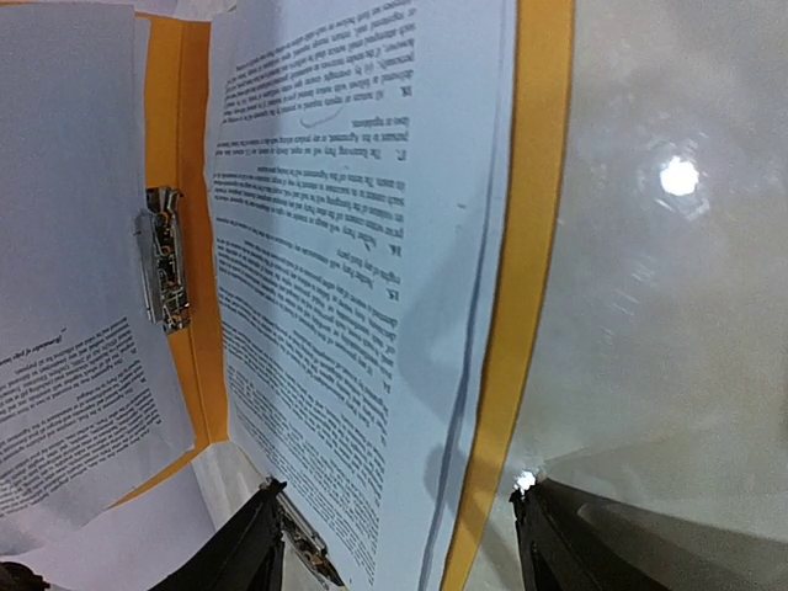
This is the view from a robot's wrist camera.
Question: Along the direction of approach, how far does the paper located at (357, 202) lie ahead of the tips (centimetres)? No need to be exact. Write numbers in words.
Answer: six centimetres

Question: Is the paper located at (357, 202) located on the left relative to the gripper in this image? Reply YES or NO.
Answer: YES

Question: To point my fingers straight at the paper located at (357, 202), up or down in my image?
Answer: up

